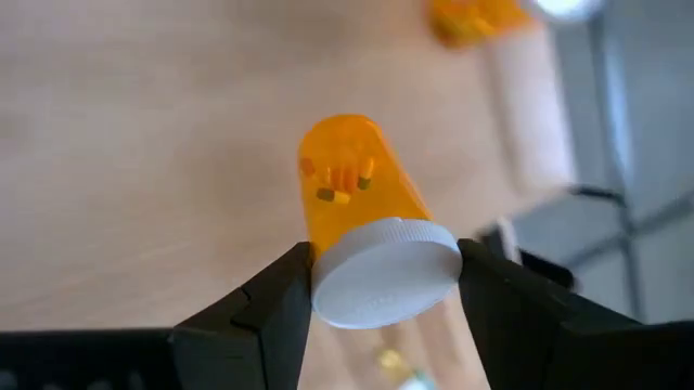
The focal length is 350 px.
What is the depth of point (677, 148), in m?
1.646
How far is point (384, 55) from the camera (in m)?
0.175
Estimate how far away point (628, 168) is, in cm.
158.0
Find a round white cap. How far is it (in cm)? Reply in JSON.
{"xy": [386, 272], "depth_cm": 9.4}
